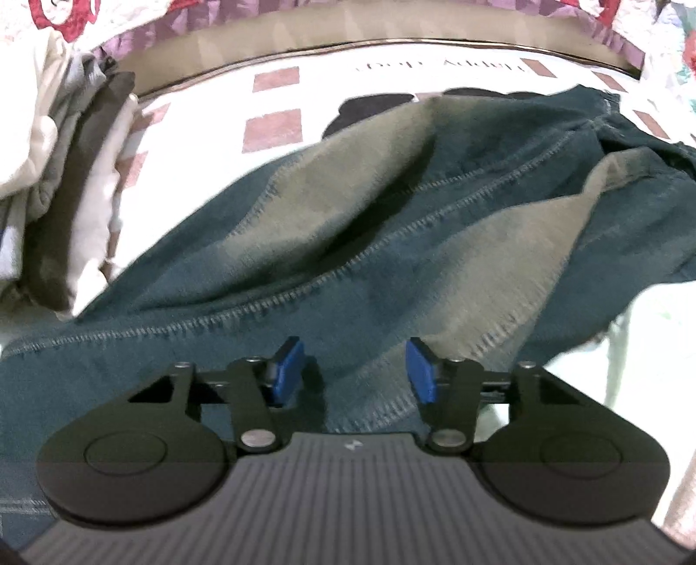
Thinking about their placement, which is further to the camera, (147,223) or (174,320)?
(147,223)

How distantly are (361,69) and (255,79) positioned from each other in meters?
0.158

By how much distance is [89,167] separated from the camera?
0.840 feet

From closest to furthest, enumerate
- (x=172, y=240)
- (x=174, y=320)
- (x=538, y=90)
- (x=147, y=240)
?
(x=174, y=320), (x=172, y=240), (x=147, y=240), (x=538, y=90)

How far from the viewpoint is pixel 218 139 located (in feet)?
1.128

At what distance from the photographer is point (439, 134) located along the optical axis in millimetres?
240

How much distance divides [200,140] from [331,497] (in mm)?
405

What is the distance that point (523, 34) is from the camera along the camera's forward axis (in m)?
0.424

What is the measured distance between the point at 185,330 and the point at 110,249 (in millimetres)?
187

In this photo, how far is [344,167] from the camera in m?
0.222

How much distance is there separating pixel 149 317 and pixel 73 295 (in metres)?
0.129

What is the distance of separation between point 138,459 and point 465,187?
0.253m

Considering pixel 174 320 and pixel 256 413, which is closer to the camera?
pixel 256 413

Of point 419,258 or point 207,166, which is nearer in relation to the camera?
point 419,258

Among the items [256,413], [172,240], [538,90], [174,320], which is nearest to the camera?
[256,413]

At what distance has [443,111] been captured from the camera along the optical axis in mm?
237

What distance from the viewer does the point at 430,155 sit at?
9.55 inches

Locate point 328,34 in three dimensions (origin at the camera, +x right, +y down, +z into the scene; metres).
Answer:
(-0.038, -0.393, 0.437)

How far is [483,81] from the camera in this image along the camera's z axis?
382 millimetres

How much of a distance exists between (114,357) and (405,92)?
1.349 ft

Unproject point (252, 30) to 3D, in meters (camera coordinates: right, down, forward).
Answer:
(-0.162, -0.392, 0.408)

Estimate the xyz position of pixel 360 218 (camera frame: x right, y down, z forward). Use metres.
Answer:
(0.007, -0.036, 0.225)

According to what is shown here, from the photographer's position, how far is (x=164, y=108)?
405 millimetres
